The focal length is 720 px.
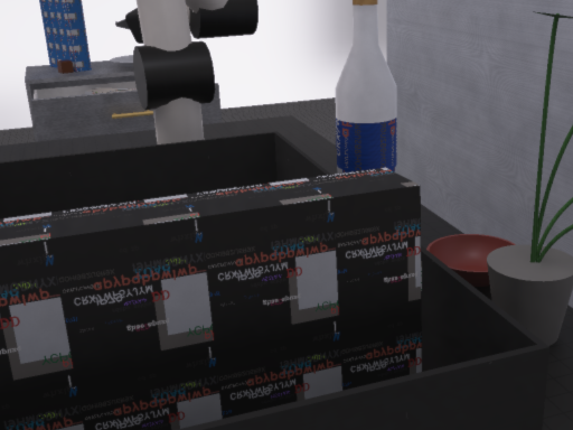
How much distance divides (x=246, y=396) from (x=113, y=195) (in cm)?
51.5

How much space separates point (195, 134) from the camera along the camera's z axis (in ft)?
3.379

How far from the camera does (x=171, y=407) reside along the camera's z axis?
1.495ft

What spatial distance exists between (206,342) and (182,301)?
0.032 metres

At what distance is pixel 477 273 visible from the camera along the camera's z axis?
73.0 centimetres

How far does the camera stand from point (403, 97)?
158.1 cm

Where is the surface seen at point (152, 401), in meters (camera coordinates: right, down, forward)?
(-0.082, 0.115, 0.451)

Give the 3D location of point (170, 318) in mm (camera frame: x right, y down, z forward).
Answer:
(-70, 63, 439)

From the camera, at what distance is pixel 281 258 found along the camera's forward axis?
1.474 ft

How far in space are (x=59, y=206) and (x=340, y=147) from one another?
0.355m

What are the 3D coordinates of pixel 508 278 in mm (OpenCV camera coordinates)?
(195, 56, 620)

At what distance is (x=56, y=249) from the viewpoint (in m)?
0.409

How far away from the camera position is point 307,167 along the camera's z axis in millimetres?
836

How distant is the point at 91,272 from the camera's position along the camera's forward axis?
0.418m

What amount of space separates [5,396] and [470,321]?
0.997 feet

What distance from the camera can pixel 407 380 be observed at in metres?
0.399
